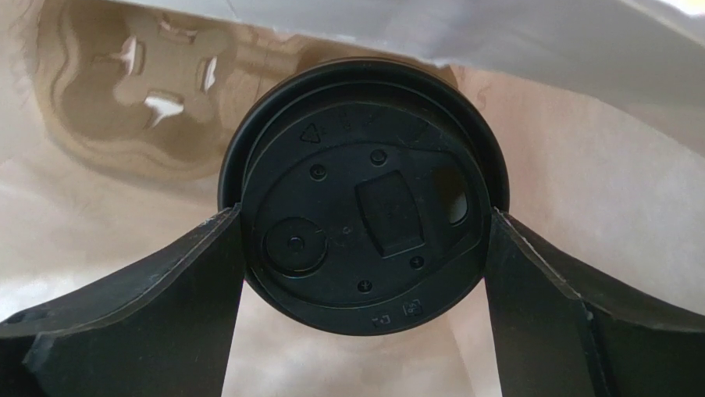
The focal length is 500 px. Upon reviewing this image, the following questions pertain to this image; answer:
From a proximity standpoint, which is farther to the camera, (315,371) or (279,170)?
(315,371)

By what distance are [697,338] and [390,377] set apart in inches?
11.13

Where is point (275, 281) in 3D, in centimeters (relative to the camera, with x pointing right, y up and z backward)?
(-2.2, -2.4, -14.7)

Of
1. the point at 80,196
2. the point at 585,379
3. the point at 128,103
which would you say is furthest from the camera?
the point at 80,196

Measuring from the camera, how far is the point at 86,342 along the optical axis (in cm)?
6.8

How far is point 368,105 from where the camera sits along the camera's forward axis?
136 millimetres

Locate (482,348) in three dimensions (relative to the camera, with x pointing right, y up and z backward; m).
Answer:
(0.086, -0.098, -0.335)

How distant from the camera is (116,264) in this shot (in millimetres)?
288

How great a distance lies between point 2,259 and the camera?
0.901 feet

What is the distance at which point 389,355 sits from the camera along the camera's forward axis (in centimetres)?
31.9

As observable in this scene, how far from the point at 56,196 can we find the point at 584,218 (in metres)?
0.29

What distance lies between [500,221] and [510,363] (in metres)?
0.04

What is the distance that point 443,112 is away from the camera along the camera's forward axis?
0.476 feet

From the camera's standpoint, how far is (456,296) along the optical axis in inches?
5.78

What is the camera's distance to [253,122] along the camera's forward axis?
5.79 inches

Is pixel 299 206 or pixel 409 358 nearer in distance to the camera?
pixel 299 206

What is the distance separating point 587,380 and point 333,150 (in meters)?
0.09

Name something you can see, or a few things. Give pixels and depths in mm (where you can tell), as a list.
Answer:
- brown carrier [132,80]: 259 mm
- bag [642,216]
- coffee [367,169]: 140 mm
